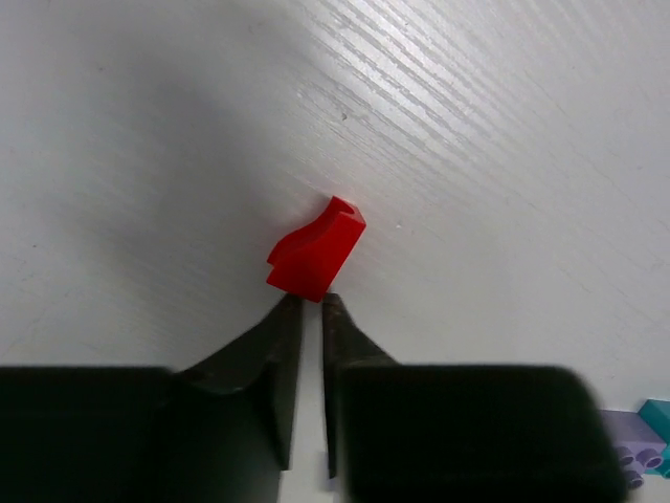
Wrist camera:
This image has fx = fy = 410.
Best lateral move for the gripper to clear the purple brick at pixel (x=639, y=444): left.
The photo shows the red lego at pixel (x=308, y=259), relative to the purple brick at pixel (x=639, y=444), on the left.
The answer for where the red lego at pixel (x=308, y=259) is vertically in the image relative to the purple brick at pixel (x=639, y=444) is up.
